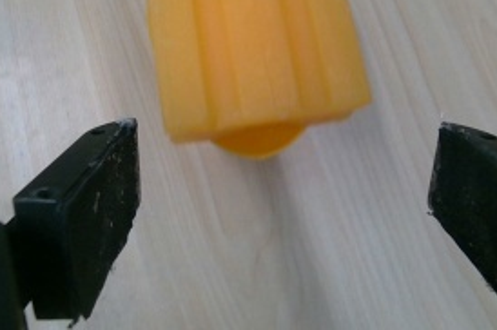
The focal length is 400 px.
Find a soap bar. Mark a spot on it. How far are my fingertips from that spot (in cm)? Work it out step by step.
Where the fingertips would meet: at (277, 135), depth ≈ 11.2 cm
Soap bar: at (262, 73), depth ≈ 13.2 cm
Ahead = object depth − fingertip depth = 13.2 − 11.2 = 2.0 cm
Right of the fingertips ≈ -0.3 cm
Down from the fingertips ≈ -1.9 cm
Total distance = √(ahead² + right² + down²) = √(2.0² + (-0.3)² + (-1.9)²) = 2.8 cm
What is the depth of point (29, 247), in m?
0.064
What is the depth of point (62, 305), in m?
0.067
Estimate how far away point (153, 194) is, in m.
0.203
